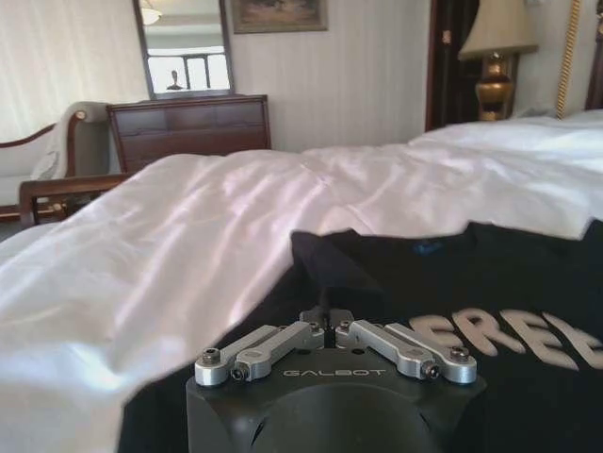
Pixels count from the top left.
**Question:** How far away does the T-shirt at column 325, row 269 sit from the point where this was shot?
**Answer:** 33.0 centimeters

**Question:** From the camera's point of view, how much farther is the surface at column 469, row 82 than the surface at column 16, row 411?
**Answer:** 313.3 centimeters

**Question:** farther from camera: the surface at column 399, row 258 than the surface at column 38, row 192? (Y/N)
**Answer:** N

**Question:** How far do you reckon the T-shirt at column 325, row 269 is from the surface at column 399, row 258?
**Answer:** 11.8 centimeters

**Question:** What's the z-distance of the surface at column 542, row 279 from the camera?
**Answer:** 35.7 centimeters

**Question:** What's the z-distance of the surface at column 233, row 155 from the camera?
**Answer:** 130.2 centimeters

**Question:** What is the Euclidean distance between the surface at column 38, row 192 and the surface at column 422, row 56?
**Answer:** 330.8 centimeters

